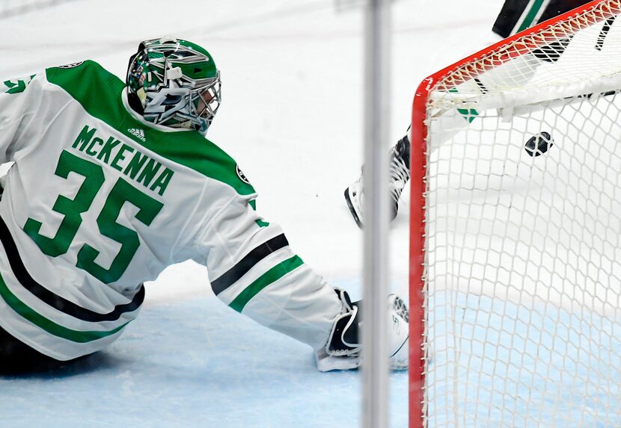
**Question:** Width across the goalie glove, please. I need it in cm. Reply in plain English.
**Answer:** 26 cm or so.

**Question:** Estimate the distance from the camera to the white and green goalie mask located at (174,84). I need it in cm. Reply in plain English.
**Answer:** Close to 340 cm.

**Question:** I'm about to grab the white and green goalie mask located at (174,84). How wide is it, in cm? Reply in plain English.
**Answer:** Around 25 cm across.

